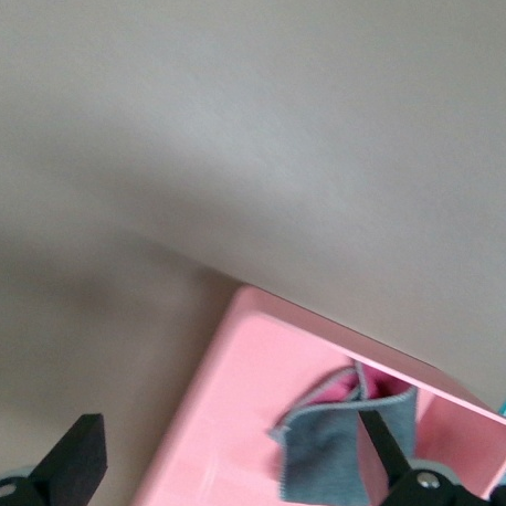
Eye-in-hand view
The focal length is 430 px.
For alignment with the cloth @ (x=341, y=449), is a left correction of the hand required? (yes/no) No.
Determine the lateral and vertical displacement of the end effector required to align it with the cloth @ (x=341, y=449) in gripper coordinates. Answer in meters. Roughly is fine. right 0.09; down 0.15
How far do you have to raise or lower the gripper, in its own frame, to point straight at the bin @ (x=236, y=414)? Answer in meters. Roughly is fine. down 0.11
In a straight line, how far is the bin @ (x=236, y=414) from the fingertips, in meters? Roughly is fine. 0.26
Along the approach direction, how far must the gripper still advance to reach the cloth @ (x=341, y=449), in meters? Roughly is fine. 0.24
